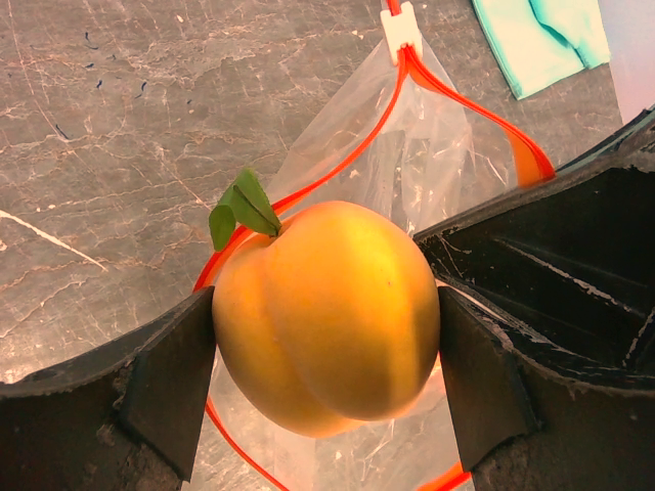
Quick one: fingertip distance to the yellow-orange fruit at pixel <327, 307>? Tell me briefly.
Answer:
About 3.8 centimeters.
